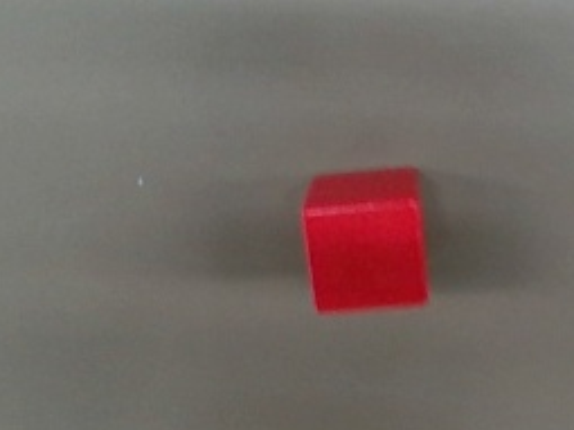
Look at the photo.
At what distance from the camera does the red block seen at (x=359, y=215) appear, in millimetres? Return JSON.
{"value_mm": 362}
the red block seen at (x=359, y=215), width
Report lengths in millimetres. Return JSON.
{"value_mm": 48}
